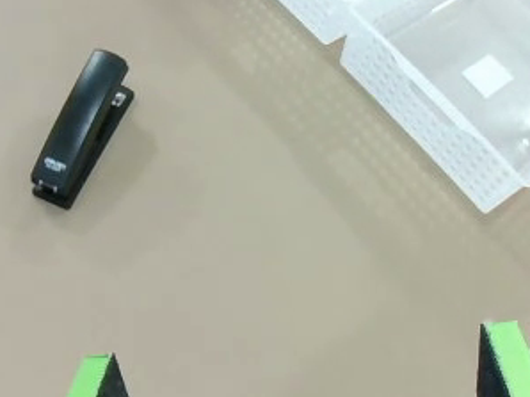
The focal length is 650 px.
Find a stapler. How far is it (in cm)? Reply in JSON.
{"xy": [79, 129], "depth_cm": 46.0}
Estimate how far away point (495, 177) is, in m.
0.490
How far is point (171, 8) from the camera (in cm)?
59.3
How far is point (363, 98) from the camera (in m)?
0.573
